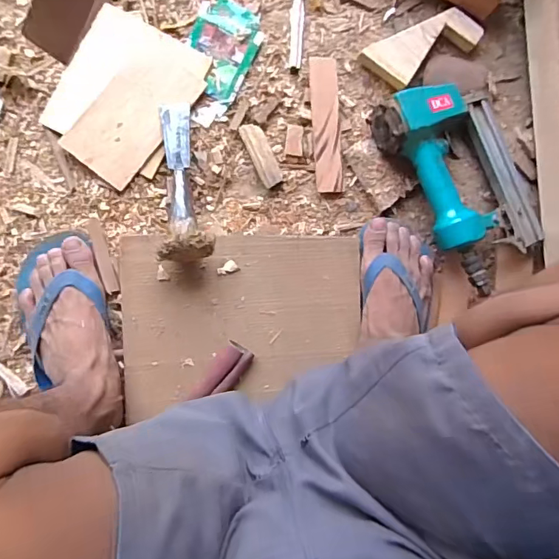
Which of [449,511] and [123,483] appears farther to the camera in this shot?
[449,511]

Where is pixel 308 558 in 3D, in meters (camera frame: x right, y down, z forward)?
(0.020, 0.192, 0.326)

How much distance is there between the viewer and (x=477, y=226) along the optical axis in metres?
0.556

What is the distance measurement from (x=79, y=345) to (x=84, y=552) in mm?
313

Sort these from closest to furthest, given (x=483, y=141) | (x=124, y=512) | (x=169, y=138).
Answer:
(x=124, y=512) < (x=169, y=138) < (x=483, y=141)

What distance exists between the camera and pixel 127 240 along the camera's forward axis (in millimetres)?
532

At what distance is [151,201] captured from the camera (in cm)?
57.1

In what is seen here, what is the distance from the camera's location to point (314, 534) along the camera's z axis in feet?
1.112

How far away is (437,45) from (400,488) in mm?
553

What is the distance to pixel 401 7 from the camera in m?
0.638

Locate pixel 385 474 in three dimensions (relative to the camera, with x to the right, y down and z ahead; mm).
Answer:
(78, 144, 349)

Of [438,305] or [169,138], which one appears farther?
[438,305]

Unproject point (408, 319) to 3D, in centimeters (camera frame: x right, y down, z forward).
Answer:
(14.9, 4.6, 54.9)

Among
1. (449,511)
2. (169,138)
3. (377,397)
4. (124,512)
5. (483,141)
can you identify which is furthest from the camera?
(483,141)

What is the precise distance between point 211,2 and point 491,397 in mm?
561

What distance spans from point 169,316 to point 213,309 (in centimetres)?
5.1

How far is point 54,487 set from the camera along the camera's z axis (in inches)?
8.92

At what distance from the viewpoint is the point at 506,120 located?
654 mm

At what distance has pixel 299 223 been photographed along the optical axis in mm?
596

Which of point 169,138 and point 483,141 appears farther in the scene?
point 483,141

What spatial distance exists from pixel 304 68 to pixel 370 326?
334 millimetres

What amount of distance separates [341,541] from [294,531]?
0.114 ft

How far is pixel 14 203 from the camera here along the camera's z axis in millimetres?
563
